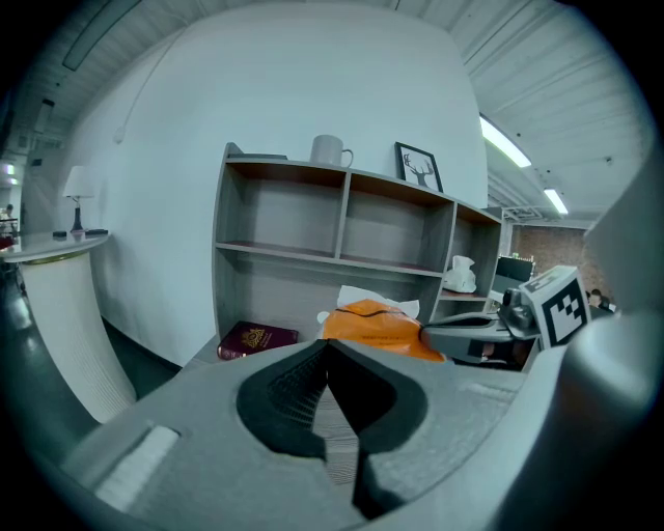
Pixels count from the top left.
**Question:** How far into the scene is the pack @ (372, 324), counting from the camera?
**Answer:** Close to 162 mm.

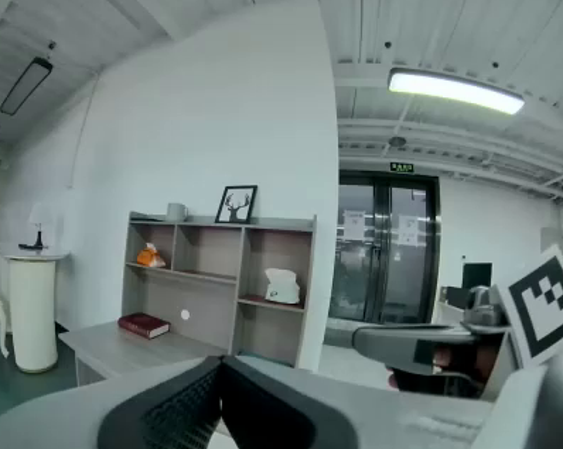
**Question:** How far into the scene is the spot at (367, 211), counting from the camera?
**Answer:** Close to 3661 mm.

